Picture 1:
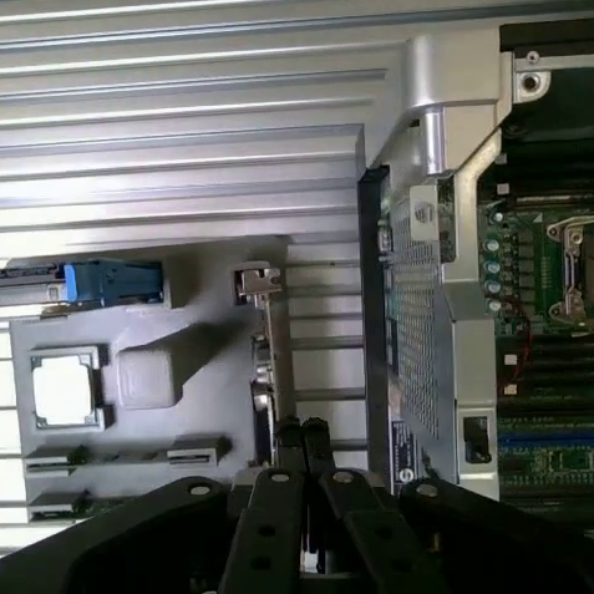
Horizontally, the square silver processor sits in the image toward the left.
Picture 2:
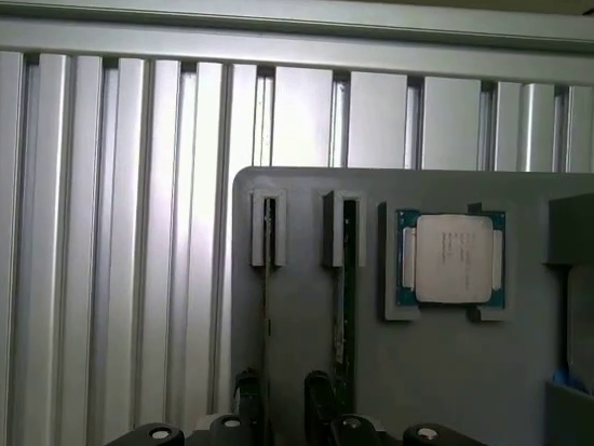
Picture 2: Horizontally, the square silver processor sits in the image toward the right.
